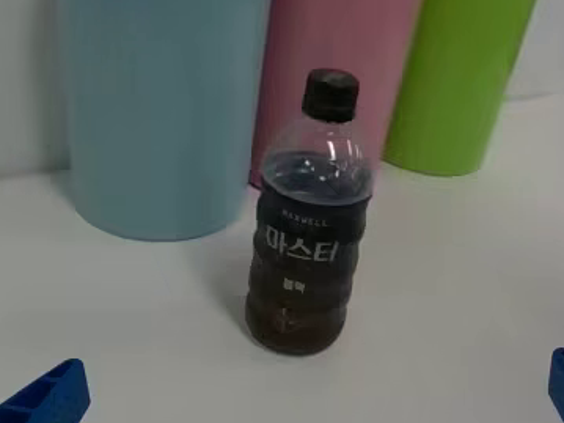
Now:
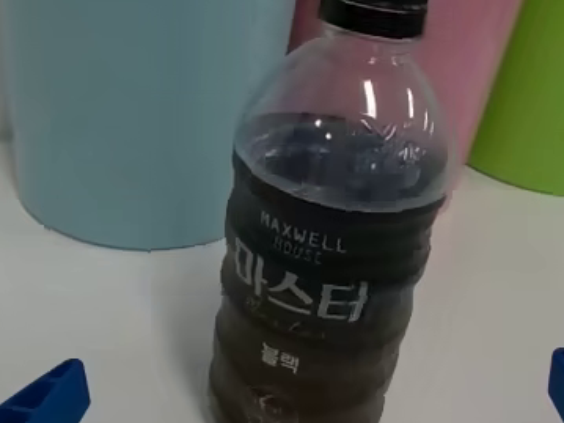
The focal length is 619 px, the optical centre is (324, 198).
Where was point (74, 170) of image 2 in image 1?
[129, 191]
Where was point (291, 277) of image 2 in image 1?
[300, 241]
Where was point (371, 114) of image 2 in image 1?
[333, 158]
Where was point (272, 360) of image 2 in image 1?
[289, 287]
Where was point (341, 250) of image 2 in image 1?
[325, 225]
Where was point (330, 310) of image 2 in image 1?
[320, 256]
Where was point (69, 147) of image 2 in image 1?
[126, 176]
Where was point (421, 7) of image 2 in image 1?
[354, 106]
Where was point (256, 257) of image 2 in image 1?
[280, 233]
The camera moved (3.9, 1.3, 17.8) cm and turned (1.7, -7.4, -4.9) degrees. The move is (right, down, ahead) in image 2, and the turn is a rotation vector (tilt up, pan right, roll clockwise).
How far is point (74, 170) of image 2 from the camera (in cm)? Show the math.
Match in image 1: (129, 191)
Lens distortion: small
With the camera's turn undone = (129, 191) rotated by (-1.7, 7.4, 4.9) degrees = (214, 197)
Parallax in x = 214 − 74 = 140 px
Pixels from centre = 214 − 324 = -110 px
Depth = (focal length × move right − pixels from centre × move ahead) / parallax = (619 × 3.9 − (-110) × 17.8) / 140 = (2414.1 − (-1958)) / 140 = 4372.1 / 140 = 31.2 cm
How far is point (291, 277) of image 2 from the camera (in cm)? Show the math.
Match in image 1: (300, 241)
Lens distortion: small
With the camera's turn undone = (300, 241) rotated by (-1.7, 7.4, 4.9) degrees = (376, 261)
Parallax in x = 376 − 291 = 85 px
Pixels from centre = 376 − 324 = 52 px
Depth = (focal length × move right − pixels from centre × move ahead) / parallax = (619 × 3.9 − 52 × 17.8) / 85 = (2414.1 − 925.6) / 85 = 1488.5 / 85 = 17.5 cm
